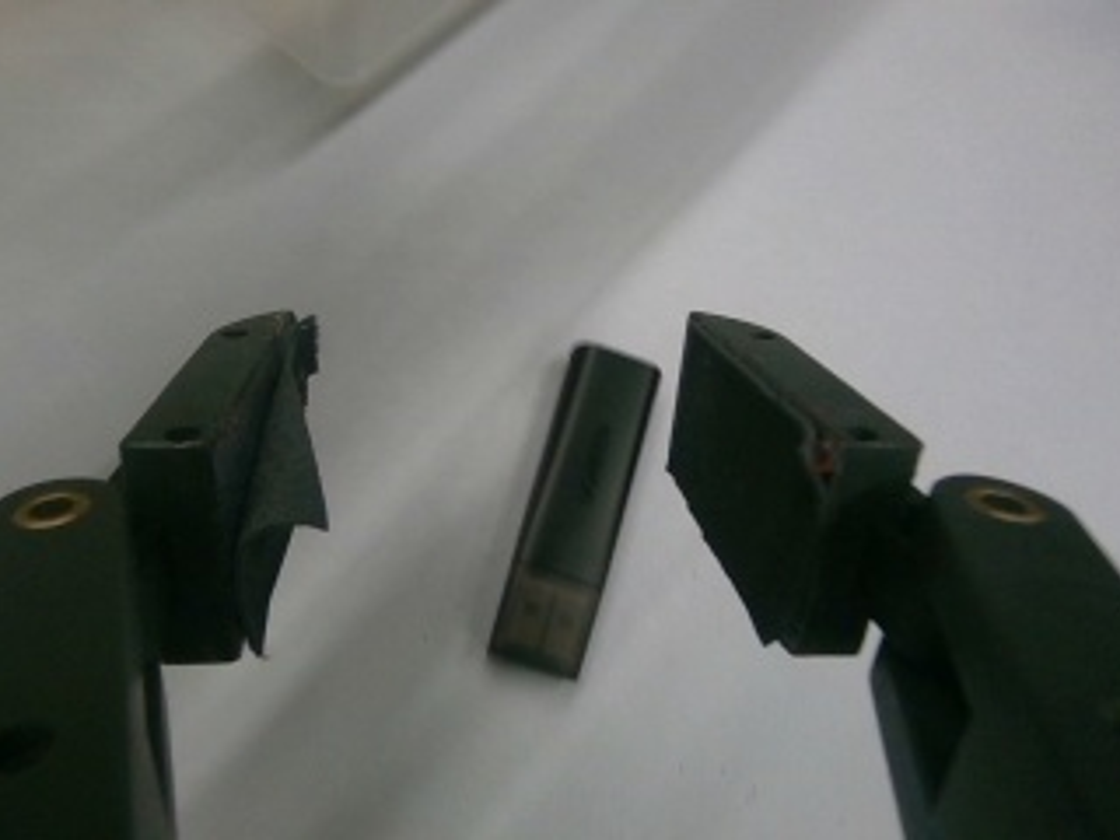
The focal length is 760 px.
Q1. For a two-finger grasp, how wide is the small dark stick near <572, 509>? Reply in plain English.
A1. The breadth of the small dark stick near <572, 509> is about 1.7 centimetres.

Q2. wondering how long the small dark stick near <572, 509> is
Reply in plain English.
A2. The overall length of the small dark stick near <572, 509> works out to 6.0 centimetres.

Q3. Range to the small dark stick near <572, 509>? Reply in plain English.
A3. The camera is separated from the small dark stick near <572, 509> by 13.8 centimetres.

